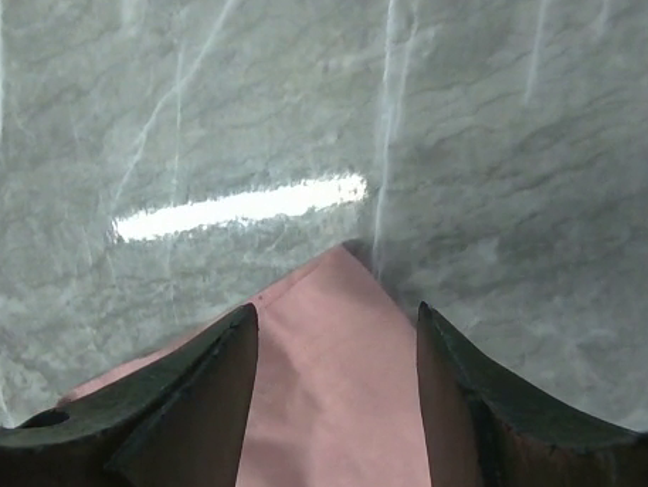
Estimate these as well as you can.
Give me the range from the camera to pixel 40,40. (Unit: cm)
approximately 20.5 cm
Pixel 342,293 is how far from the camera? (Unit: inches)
approximately 7.5 in
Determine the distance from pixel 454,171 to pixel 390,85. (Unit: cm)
approximately 3.3 cm
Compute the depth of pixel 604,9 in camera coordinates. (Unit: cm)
approximately 15.4 cm
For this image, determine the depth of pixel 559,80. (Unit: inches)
approximately 6.3 in
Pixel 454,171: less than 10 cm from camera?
no
